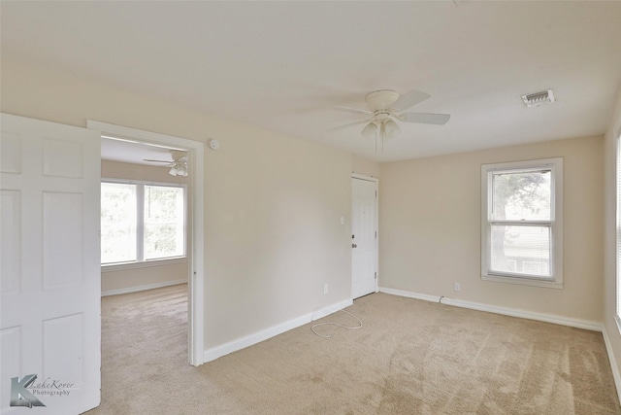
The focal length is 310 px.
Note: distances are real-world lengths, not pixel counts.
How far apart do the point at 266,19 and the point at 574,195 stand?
433 centimetres

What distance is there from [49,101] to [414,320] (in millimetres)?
4378

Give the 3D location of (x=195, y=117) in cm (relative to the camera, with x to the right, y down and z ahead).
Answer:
(-109, -85, 290)

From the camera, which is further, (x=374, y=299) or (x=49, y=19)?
(x=374, y=299)

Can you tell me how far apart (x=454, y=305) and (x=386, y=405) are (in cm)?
302

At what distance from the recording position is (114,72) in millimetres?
2123

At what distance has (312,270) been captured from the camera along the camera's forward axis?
4.16 metres

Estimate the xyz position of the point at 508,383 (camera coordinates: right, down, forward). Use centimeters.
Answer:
(166, 147, 256)

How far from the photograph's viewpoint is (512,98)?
8.34ft

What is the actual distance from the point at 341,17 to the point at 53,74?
78.8 inches

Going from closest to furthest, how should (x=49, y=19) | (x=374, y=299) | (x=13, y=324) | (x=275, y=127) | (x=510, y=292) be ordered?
1. (x=49, y=19)
2. (x=13, y=324)
3. (x=275, y=127)
4. (x=510, y=292)
5. (x=374, y=299)

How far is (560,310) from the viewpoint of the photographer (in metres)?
3.98

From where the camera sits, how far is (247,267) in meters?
3.34

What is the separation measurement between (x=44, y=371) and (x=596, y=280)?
5539 millimetres

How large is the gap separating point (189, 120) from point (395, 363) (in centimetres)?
299

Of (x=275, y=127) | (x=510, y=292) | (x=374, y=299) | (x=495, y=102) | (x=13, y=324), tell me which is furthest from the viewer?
(x=374, y=299)

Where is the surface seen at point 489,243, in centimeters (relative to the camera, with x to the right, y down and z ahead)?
(262, 53, 449)

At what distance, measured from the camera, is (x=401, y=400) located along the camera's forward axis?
2.32 m

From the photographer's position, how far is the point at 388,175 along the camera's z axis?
5.60 meters

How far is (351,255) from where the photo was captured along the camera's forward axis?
4.90 meters

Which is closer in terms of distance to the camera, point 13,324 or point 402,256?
point 13,324

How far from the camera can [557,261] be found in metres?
3.97

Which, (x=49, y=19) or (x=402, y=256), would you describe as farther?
(x=402, y=256)
